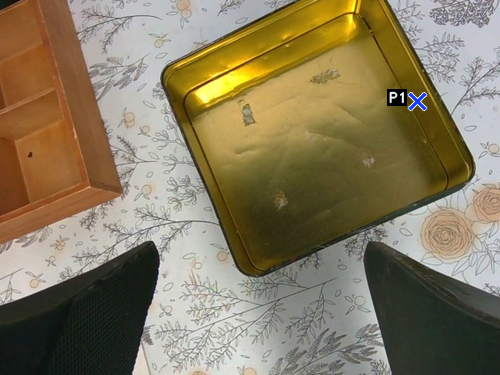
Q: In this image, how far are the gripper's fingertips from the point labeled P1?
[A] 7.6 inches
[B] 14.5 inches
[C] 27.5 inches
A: [A]
